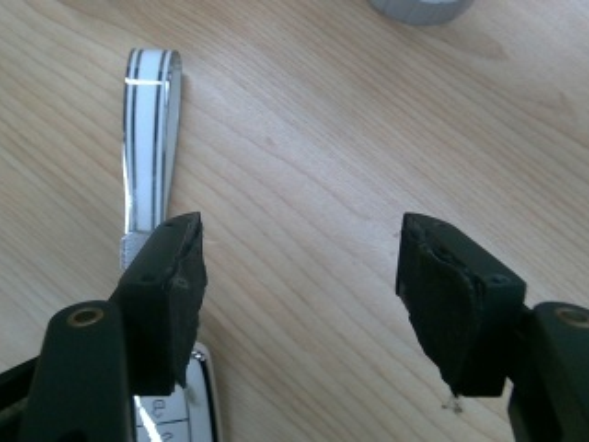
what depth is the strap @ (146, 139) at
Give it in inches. approx. 5.6 in
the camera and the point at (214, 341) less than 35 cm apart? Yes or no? yes
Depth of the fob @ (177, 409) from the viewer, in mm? approx. 138 mm
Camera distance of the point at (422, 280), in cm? approx. 9.1 cm
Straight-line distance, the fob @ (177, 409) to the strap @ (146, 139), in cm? approx. 9.8 cm
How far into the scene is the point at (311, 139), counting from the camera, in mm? approx. 168 mm
